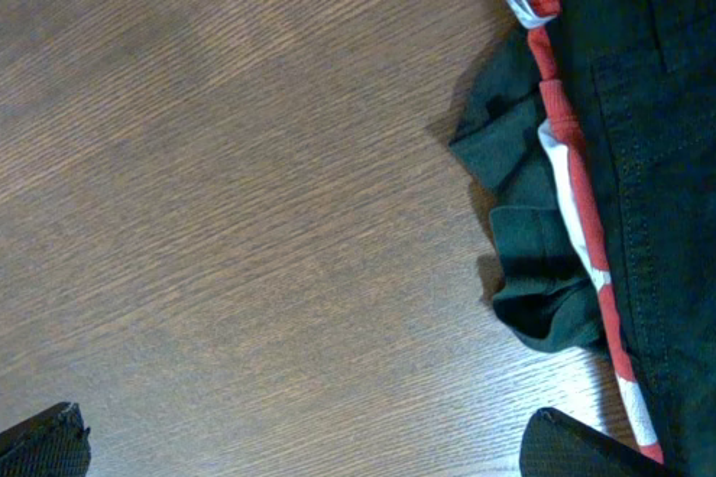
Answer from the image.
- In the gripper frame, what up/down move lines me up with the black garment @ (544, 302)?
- 1.9 inches down
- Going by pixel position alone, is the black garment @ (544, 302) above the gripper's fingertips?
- yep
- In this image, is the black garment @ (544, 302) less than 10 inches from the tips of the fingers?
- yep
